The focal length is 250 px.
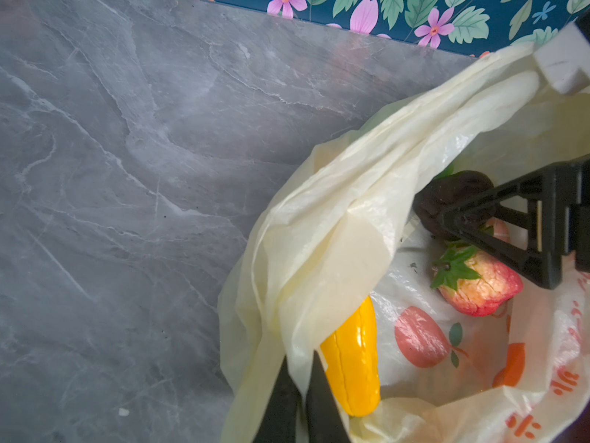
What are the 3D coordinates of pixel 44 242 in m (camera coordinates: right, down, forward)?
(-0.169, 0.013, 0.174)

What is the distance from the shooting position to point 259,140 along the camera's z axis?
24.3 centimetres

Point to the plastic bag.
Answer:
(327, 237)

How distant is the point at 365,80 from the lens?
31.7 centimetres

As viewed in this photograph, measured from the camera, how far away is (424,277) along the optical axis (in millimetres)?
212

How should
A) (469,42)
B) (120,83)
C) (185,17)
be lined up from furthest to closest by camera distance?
(469,42), (185,17), (120,83)

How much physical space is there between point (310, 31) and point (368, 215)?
0.339 meters

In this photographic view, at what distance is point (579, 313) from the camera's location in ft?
0.529

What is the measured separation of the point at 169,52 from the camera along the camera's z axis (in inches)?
10.52

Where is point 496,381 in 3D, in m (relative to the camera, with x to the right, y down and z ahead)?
(0.153, 0.113, 0.180)

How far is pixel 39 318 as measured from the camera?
0.157m

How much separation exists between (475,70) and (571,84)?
54 mm

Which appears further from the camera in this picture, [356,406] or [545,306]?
[545,306]

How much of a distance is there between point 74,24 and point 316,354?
366 millimetres

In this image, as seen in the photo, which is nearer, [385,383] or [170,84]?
[385,383]

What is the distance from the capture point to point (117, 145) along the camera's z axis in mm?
213

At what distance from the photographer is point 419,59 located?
0.368 m
